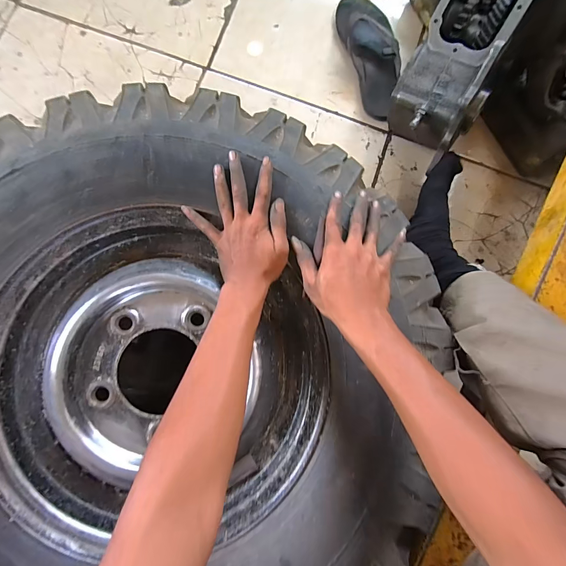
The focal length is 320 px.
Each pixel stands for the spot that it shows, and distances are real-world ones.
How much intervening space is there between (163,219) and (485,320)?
1.453 feet

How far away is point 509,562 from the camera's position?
0.222 metres

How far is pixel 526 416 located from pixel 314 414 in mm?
235

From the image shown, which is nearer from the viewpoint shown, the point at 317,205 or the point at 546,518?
the point at 546,518

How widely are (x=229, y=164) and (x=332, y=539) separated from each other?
18.37 inches

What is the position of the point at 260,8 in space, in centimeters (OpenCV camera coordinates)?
(-4.5, -55.2, 67.0)

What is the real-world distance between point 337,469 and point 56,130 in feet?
1.807

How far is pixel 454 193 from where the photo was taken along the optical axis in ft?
2.189

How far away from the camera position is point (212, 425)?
0.289 m

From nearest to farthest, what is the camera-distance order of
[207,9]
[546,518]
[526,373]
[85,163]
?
[546,518] → [526,373] → [85,163] → [207,9]

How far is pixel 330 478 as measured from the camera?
0.388 m

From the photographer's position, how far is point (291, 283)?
0.451 meters

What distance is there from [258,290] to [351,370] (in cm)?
15.8

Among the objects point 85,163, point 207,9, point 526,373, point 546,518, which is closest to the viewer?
point 546,518

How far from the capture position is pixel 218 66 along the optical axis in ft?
2.161

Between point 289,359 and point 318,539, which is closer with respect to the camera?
point 318,539

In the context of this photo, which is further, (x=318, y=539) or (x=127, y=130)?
(x=127, y=130)

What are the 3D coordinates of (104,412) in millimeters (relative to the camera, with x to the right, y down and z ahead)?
(-234, 170, 426)

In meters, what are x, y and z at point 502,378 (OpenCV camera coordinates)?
(0.250, 0.109, 0.362)

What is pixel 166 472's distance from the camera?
247mm

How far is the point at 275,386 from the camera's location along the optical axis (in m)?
0.455

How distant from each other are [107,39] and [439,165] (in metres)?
0.677

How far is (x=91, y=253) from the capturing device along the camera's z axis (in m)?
0.460
